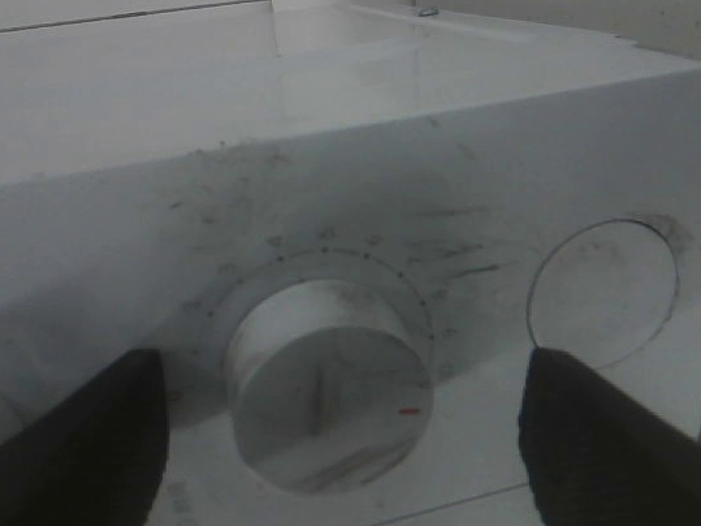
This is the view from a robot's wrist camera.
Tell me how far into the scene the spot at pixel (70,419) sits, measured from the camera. 90 millimeters.
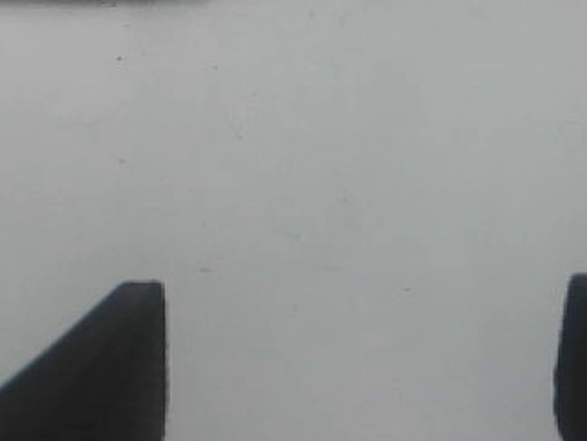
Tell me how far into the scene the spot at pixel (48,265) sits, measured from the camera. 434 millimeters.
